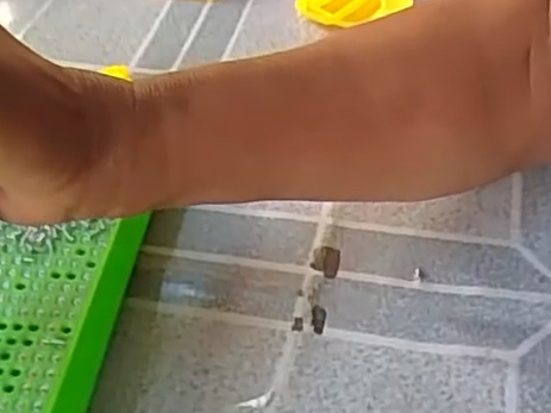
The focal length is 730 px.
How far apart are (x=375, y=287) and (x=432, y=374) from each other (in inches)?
1.85

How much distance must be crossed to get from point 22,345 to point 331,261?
0.446 ft

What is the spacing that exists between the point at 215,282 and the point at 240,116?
0.337 ft

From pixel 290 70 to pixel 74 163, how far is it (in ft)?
0.29

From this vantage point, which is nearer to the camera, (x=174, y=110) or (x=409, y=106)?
(x=174, y=110)

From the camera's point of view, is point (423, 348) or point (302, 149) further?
point (423, 348)

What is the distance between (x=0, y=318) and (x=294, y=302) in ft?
0.40

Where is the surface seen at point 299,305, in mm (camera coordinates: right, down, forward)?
(10, 43, 319)

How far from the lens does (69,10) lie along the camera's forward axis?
49.3 centimetres

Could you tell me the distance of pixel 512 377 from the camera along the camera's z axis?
283 millimetres

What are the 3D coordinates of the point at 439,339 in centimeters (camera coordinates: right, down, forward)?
(6.8, 5.5, 30.1)

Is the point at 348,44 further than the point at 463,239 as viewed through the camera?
No

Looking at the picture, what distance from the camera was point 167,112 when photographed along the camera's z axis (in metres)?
0.24

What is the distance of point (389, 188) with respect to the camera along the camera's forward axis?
309 millimetres

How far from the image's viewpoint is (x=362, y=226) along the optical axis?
0.35 m

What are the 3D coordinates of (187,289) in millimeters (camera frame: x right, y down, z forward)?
(-39, 37, 329)

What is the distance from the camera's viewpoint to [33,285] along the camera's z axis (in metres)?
0.33

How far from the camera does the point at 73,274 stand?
0.33 m

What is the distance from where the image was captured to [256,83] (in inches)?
10.20

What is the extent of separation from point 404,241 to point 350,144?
79 mm

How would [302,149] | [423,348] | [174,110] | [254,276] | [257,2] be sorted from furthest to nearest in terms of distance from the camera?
[257,2]
[254,276]
[423,348]
[302,149]
[174,110]

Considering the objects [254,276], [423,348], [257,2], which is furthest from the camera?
[257,2]

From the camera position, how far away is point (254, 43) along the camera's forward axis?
1.523 ft
